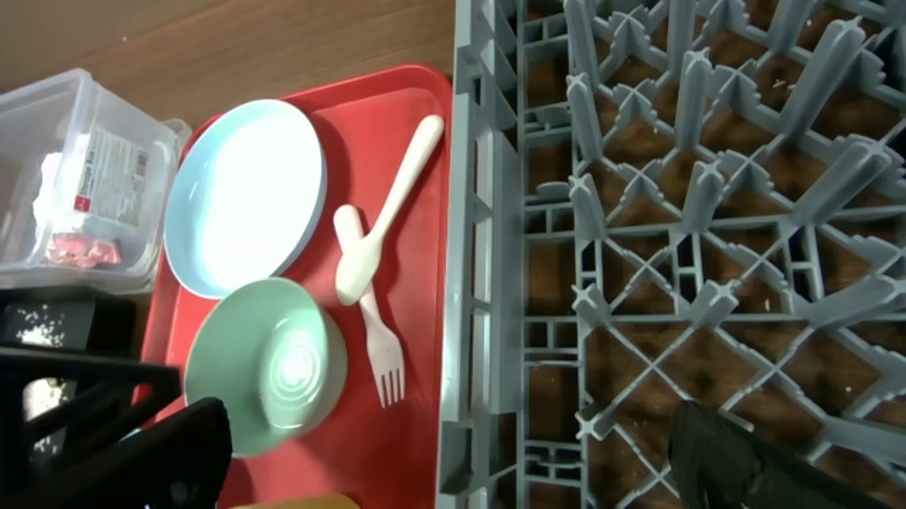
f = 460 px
Q: Would cropping away the left half of the photo leave the bowl at column 249, row 184 in it?
A: no
Q: After a left-right mirror of this image, would the bowl at column 249, row 184 sit in the right or left half?
A: right
